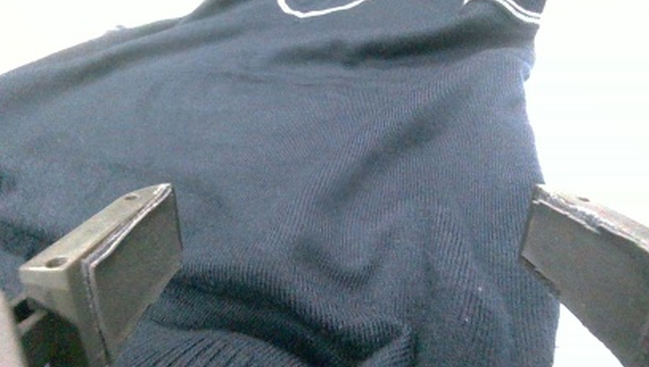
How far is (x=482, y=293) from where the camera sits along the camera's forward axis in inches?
4.85

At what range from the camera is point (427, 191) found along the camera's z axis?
0.622 feet

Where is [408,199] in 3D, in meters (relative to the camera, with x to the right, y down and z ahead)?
(0.045, 0.009, 0.188)

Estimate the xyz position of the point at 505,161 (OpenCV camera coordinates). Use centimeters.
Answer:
(9.8, -1.2, 18.9)

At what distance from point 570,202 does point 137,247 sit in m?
0.095

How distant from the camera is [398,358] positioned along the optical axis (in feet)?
0.354

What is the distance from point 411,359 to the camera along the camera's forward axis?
0.110m

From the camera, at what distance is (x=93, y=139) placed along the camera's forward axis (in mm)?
260

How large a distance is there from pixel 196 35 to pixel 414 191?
0.327 meters

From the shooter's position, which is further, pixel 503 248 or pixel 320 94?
pixel 320 94

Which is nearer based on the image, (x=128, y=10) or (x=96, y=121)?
(x=96, y=121)

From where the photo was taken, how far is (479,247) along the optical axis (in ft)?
0.515

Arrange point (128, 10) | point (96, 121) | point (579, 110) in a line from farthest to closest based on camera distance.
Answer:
point (128, 10), point (96, 121), point (579, 110)

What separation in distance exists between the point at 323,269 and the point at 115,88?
0.903 ft

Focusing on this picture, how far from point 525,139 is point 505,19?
14.1 cm

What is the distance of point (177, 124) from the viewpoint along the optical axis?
0.265 metres

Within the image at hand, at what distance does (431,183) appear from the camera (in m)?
0.194
